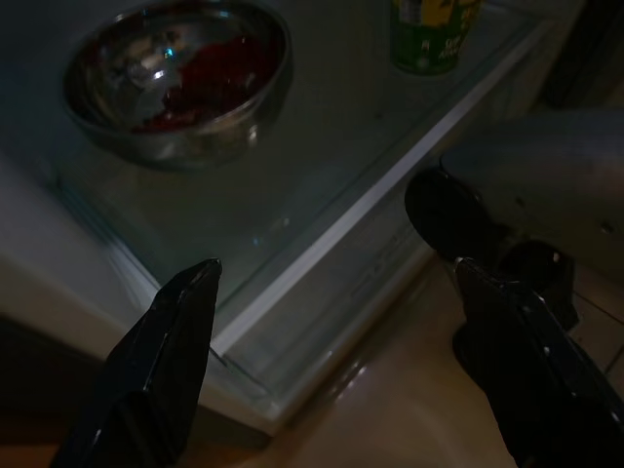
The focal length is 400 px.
(1) What's the range from the camera to the spot at (253, 303) in cm? A rough figure will do.
Solution: Around 31 centimetres.
(2) What's the range from the camera to the bowl at (175, 79) in cm? A rough figure will do.
Solution: Around 38 centimetres.
(3) What's the range from the camera to the spot at (598, 211) in cm? A rough figure will do.
Solution: Around 23 centimetres.
(4) What's the range from the camera to the spot at (284, 442) in cm? A rough figure will do.
Solution: Around 57 centimetres.
(5) What's the range from the camera to the spot at (415, 141) in cm? A rough figure will do.
Solution: Around 39 centimetres.
(6) What's the range from the camera to the spot at (183, 100) in cm? A rough figure will do.
Solution: Around 37 centimetres.
